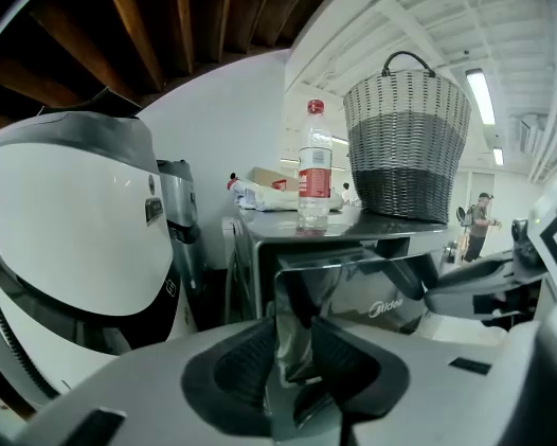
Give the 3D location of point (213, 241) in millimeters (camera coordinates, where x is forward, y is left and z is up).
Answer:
(1538, 650, -172)

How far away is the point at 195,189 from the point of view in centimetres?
138.2

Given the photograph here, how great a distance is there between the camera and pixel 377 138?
14.73 inches

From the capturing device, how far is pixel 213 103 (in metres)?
1.25

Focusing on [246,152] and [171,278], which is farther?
[246,152]

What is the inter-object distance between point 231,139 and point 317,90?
6.036 ft

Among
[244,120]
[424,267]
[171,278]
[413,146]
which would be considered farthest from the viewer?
[244,120]

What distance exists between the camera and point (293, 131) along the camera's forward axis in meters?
4.01

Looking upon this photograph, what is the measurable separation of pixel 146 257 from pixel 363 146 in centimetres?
64.2

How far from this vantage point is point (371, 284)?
118 millimetres

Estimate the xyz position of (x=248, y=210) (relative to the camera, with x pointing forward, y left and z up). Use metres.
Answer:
(0.365, 0.069, 0.029)

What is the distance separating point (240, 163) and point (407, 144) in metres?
1.41

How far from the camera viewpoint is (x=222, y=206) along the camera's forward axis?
1.52 metres

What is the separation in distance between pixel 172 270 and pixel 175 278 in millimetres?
28

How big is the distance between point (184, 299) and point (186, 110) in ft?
4.92

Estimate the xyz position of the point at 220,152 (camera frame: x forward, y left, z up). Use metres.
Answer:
(1.396, 0.534, 0.656)

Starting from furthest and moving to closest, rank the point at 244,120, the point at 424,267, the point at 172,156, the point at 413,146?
1. the point at 244,120
2. the point at 172,156
3. the point at 413,146
4. the point at 424,267

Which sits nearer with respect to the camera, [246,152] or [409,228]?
[409,228]

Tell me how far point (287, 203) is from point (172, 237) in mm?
788

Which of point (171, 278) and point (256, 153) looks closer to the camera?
point (171, 278)

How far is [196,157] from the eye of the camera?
132.0 centimetres

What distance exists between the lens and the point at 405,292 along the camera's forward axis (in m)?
0.12

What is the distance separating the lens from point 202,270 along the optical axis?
1.09 m
